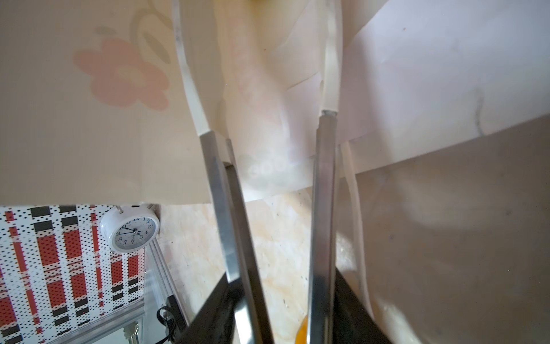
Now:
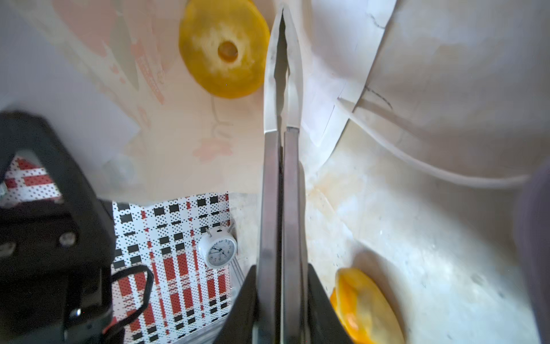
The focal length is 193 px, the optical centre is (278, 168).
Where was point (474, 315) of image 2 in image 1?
out of view
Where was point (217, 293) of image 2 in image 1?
[125, 277]
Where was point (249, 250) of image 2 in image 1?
[176, 234]
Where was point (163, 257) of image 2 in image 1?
[38, 235]
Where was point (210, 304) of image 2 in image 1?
[114, 290]
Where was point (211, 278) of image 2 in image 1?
[118, 260]
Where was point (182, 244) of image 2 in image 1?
[74, 218]
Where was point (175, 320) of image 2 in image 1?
[55, 314]
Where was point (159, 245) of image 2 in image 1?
[29, 218]
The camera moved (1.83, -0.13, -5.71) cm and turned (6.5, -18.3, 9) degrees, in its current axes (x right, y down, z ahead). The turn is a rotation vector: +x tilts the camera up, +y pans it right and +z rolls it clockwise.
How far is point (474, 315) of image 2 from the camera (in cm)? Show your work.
In image 1: out of view, so can't triangulate
Depth ≈ 8.7 cm
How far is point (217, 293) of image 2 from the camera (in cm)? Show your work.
In image 1: (125, 277)
Lens distortion: small, but non-square pixels can throw off triangulation
Depth ≈ 63.1 cm
